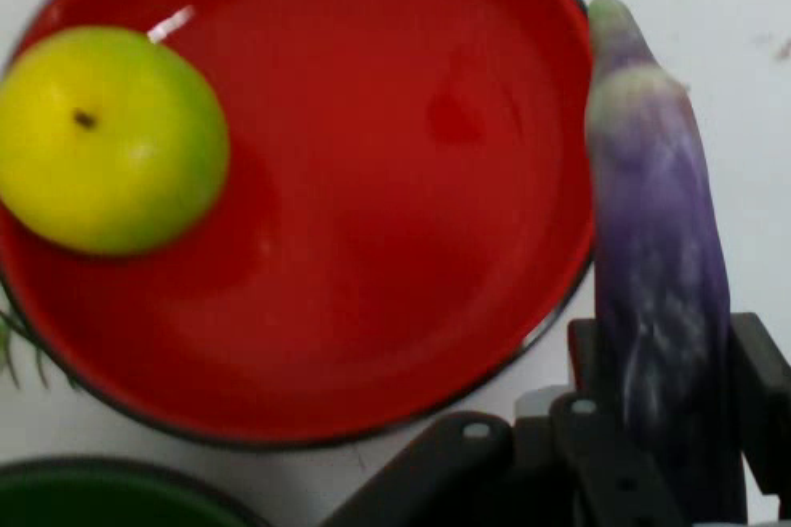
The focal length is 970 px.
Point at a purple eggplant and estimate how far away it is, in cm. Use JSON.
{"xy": [660, 268], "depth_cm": 18.5}
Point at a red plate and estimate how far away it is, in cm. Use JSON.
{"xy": [389, 45], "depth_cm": 42.1}
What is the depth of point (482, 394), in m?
0.378
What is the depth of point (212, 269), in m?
0.392
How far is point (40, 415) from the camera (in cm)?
38.2
